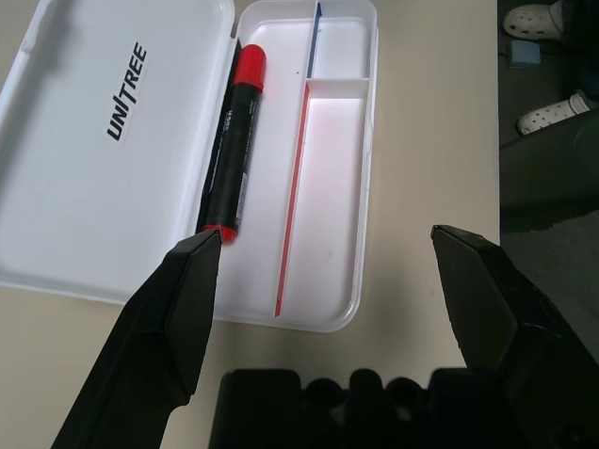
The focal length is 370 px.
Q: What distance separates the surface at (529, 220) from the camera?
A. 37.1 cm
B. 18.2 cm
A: A.
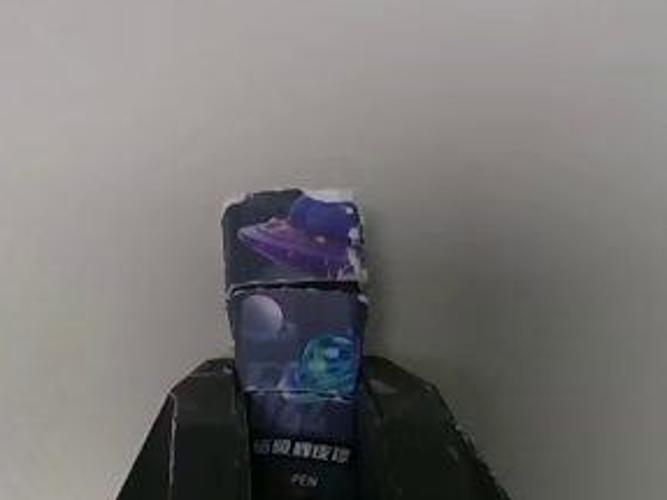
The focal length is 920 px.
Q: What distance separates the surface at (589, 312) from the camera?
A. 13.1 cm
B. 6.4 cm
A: A.
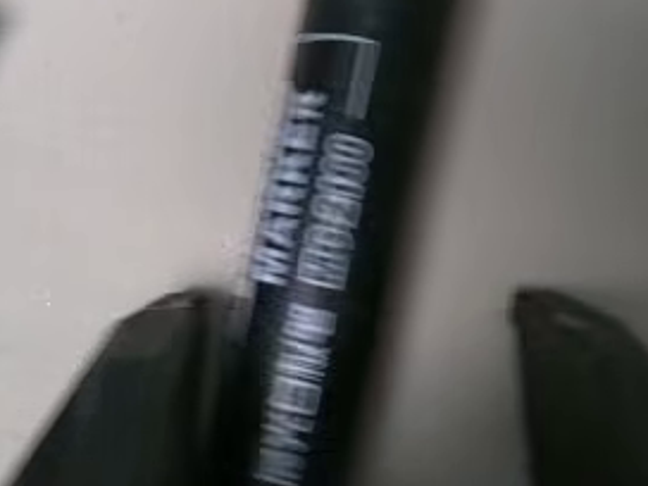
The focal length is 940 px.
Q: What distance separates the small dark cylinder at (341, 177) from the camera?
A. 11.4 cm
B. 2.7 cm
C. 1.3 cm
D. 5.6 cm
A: A.
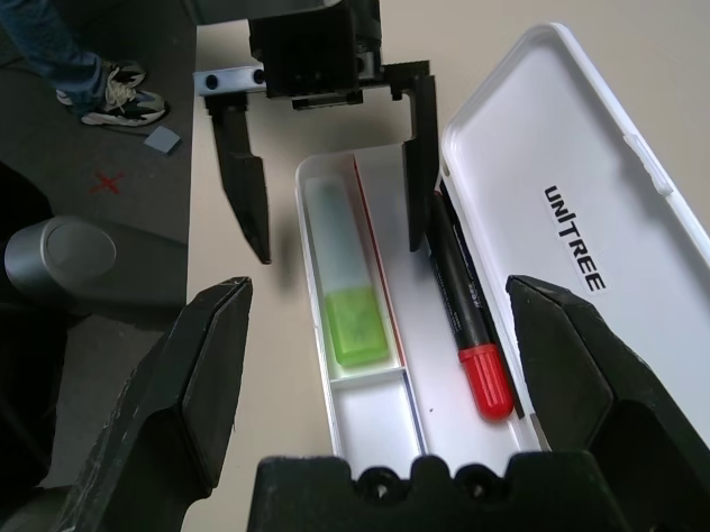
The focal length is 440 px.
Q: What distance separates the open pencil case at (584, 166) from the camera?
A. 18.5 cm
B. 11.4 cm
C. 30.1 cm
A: A.
